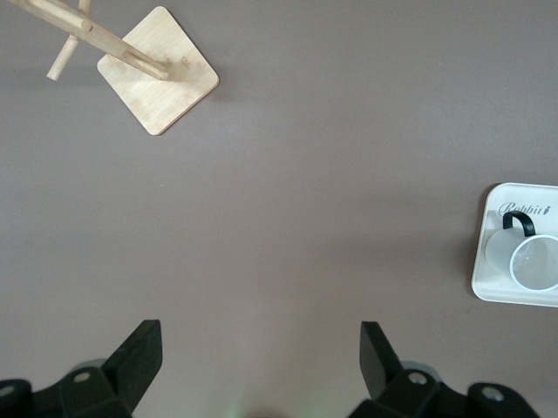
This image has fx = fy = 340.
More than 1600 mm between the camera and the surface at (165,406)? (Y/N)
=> N
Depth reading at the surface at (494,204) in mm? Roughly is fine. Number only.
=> 598
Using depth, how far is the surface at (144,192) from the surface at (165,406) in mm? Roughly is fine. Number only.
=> 455
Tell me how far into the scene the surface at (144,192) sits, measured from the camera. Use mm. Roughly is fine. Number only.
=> 633
